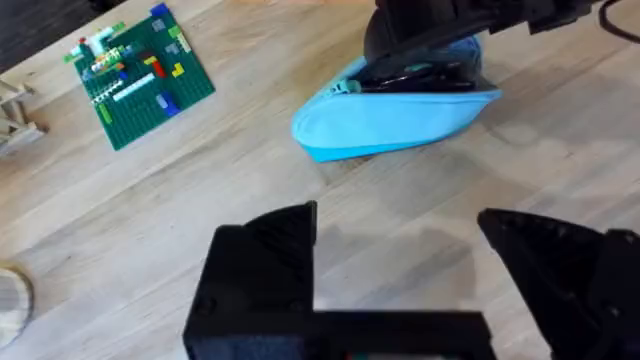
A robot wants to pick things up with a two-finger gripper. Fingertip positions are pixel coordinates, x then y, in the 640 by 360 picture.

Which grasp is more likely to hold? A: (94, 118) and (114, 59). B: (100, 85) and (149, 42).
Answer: B

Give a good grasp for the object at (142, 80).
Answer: [[103, 88], [147, 40]]

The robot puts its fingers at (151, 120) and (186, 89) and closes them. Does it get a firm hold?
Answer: Yes

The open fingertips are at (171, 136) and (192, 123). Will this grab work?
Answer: No

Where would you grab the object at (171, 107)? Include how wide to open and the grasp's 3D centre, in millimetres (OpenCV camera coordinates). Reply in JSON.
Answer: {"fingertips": [[155, 112], [181, 96]], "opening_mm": 42, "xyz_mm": [-204, -110, 501]}

